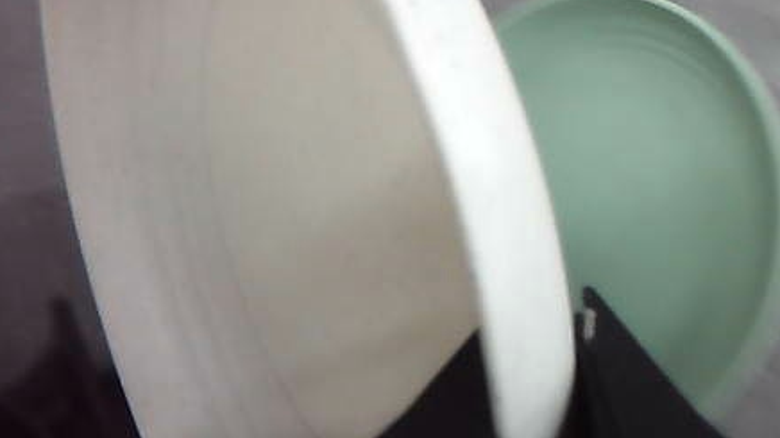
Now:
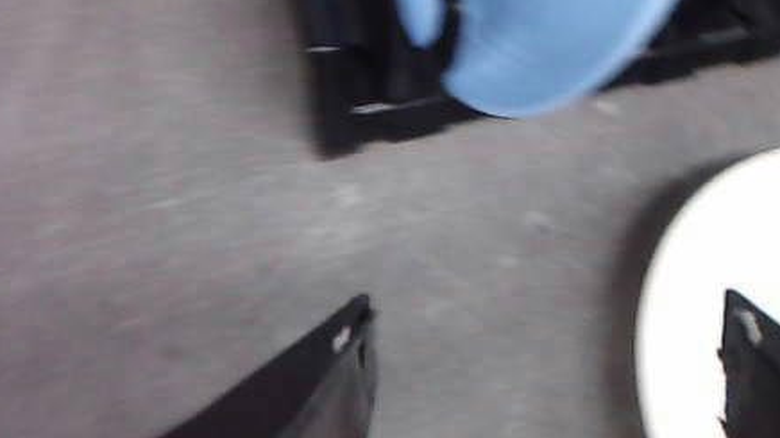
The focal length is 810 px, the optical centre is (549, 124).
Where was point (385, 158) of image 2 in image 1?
out of view
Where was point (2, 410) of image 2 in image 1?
out of view
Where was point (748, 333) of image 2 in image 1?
on the gripper
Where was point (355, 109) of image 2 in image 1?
out of view
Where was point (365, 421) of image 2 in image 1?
on the gripper
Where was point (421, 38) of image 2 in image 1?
out of view
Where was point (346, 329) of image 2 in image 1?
on the gripper
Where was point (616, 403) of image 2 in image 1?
out of view
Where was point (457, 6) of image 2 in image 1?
out of view
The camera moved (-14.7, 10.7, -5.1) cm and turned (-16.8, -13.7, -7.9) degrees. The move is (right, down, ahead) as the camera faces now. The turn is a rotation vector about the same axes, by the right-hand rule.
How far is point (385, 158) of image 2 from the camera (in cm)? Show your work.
Same point in image 1: out of view, so can't triangulate
Depth ~ 34.4 cm
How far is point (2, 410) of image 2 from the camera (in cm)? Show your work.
Same point in image 1: out of view, so can't triangulate
Depth ~ 27.2 cm
